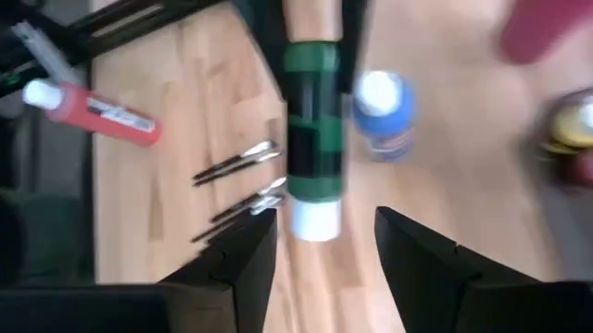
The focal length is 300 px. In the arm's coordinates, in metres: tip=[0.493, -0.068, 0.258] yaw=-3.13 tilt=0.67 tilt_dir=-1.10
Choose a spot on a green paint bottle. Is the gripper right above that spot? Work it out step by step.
Green paint bottle: at (311, 61)
Spot straight below the gripper: (387, 233)
Gap right in the image ≈ -0.011 m
Gap up in the image ≈ 0.073 m
Image right, in the arm's axes = (cos(yaw), sin(yaw)) = (cos(-3.13), sin(-3.13)) = (-1.000, -0.012)
Image up, in the arm's axes = (-sin(yaw), cos(yaw)) = (0.012, -1.000)
Move = gap right × image right + gap up × image up = -0.011 × (-1.000, -0.012) + 0.073 × (0.012, -1.000) = (0.012, -0.073) m
Goal = tip + move = (0.493, -0.068) + (0.012, -0.073) = (0.505, -0.141) m
Length of the move = √(0.012² + (-0.073)²) = 0.074 m
Lined up (within 0.02 m)? 0.074 ≥ 0.02, so no
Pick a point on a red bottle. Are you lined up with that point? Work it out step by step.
Red bottle: at (72, 105)
Spot straight below the gripper: (387, 233)
Gap right in the image ≈ -0.331 m
Gap up in the image ≈ 0.142 m
Image right, in the arm's axes = (cos(yaw), sin(yaw)) = (cos(-3.13), sin(-3.13)) = (-1.000, -0.012)
Image up, in the arm's axes = (-sin(yaw), cos(yaw)) = (0.012, -1.000)
Move = gap right × image right + gap up × image up = -0.331 × (-1.000, -0.012) + 0.142 × (0.012, -1.000) = (0.333, -0.138) m
Goal = tip + move = (0.493, -0.068) + (0.333, -0.138) = (0.826, -0.206) m
Length of the move = √(0.333² + (-0.138)²) = 0.360 m
Lined up (within 0.02 m)? 0.360 ≥ 0.02, so no
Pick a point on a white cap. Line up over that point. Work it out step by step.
White cap: at (316, 221)
Spot straight below the gripper: (387, 233)
Gap right in the image ≈ -0.020 m
Gap up in the image ≈ 0.002 m
Image right, in the arm's axes = (cos(yaw), sin(yaw)) = (cos(-3.13), sin(-3.13)) = (-1.000, -0.012)
Image up, in the arm's axes = (-sin(yaw), cos(yaw)) = (0.012, -1.000)
Move = gap right × image right + gap up × image up = -0.020 × (-1.000, -0.012) + 0.002 × (0.012, -1.000) = (0.020, -0.002) m
Goal = tip + move = (0.493, -0.068) + (0.020, -0.002) = (0.513, -0.070) m
Length of the move = √(0.020² + (-0.002)²) = 0.02010 m
Lined up before the move (within 0.02 m)? 0.02010 ≥ 0.02, so no
